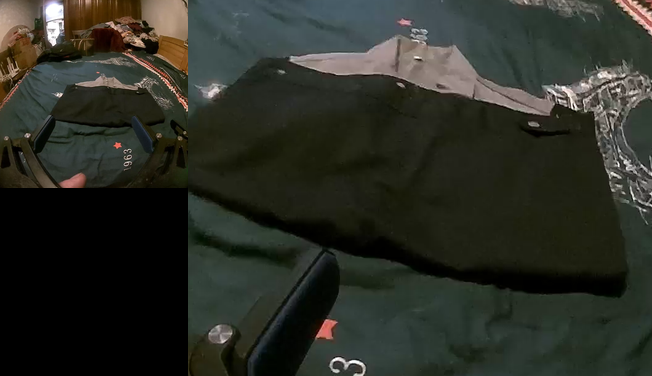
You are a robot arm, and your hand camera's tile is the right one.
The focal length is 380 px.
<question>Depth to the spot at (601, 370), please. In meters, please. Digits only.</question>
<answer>0.264</answer>
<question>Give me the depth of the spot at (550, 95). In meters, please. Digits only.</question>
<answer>0.524</answer>
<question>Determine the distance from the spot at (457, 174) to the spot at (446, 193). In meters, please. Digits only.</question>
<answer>0.027</answer>
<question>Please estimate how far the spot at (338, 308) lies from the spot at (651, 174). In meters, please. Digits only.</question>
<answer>0.388</answer>
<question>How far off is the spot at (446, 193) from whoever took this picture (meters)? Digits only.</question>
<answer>0.364</answer>
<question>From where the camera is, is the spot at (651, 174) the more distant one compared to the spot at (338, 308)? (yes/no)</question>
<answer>Yes</answer>
